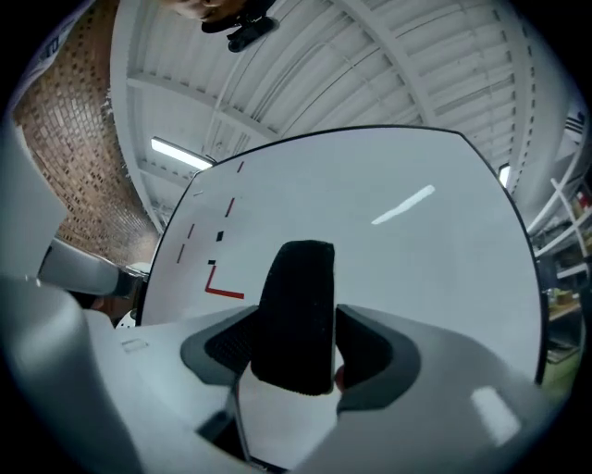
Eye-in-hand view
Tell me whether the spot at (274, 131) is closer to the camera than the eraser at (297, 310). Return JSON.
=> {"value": false}
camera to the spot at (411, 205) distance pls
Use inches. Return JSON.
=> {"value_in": 8.7}
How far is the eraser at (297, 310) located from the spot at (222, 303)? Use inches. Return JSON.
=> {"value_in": 9.1}
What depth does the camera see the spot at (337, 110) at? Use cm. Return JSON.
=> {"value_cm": 118.0}
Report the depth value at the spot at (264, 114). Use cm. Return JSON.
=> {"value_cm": 127.1}
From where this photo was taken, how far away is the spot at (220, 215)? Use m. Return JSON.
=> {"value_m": 0.373}
